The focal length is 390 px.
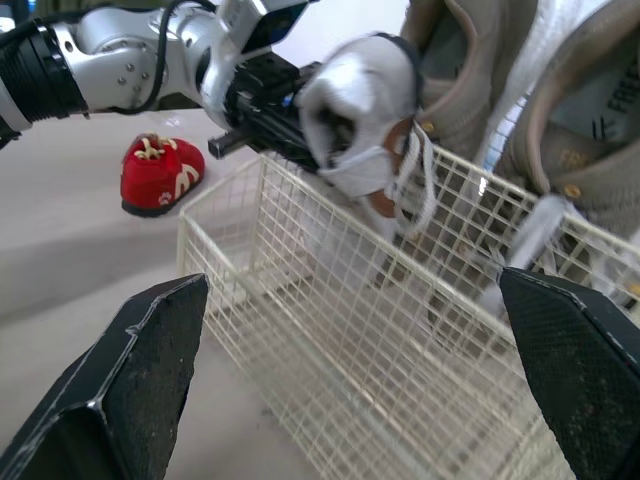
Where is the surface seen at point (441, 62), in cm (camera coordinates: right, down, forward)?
(8.2, -12.0, 26.0)

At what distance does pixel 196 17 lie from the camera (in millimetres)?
273

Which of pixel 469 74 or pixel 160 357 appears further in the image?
pixel 469 74

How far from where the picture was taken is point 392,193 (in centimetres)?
22.6

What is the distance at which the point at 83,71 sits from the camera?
25.8 centimetres

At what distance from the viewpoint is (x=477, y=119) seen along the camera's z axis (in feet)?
0.827

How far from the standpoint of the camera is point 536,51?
9.92 inches

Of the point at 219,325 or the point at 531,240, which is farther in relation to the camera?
the point at 219,325

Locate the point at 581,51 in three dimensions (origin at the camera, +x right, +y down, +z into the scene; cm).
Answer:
(13.7, -9.9, 20.1)

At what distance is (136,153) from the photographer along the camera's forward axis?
408mm

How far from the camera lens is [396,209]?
0.240 m

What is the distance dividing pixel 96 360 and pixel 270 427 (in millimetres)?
216

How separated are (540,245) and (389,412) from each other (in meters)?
0.154

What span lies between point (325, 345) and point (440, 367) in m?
0.093

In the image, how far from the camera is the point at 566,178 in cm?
21.5

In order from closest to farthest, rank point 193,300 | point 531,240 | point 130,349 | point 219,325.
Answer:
point 130,349 < point 193,300 < point 531,240 < point 219,325

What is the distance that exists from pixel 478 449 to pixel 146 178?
380 millimetres

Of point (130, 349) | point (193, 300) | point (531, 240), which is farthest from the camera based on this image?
point (531, 240)

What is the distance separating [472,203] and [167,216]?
1.032 ft

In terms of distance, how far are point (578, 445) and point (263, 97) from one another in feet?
0.761

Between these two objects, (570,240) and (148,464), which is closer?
(148,464)

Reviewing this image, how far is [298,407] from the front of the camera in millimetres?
267

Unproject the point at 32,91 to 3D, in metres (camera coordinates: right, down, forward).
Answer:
(-0.186, -0.098, 0.253)
